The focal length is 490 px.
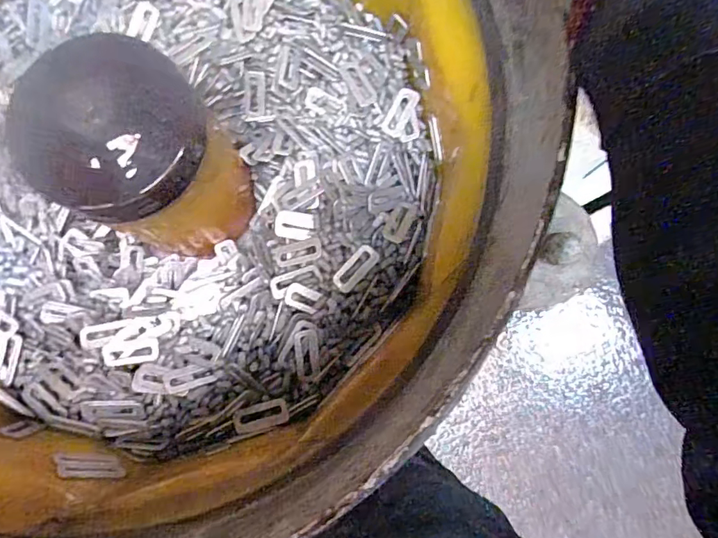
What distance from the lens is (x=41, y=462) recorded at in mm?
469

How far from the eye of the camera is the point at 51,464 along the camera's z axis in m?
0.466

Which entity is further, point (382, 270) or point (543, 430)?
point (543, 430)

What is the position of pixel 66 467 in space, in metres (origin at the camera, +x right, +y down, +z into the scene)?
(-0.276, 0.187, 0.460)

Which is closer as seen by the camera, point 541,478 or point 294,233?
point 294,233

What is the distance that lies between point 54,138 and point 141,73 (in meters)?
0.091

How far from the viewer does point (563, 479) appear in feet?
4.780

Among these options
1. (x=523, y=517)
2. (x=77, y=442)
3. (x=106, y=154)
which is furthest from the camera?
(x=523, y=517)

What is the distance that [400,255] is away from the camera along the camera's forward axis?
22.54 inches

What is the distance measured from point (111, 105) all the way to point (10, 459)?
1.120 ft

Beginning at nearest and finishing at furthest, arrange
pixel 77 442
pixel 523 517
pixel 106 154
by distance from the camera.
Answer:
pixel 106 154 < pixel 77 442 < pixel 523 517

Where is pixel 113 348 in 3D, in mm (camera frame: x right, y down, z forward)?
(-280, 91, 557)

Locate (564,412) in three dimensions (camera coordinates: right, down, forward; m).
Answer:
(0.611, 0.428, 1.461)

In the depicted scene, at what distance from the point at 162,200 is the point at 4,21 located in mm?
380

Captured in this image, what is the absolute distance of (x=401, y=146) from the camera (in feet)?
1.940

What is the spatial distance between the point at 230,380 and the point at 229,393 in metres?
0.016

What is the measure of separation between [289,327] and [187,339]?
12.0 cm

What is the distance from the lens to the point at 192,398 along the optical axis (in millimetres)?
548

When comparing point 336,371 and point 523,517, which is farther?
point 523,517

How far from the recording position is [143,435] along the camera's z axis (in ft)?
1.785

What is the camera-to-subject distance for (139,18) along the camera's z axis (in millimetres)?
601

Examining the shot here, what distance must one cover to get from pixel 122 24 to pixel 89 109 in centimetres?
26.1

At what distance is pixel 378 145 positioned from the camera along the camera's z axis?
0.588 metres
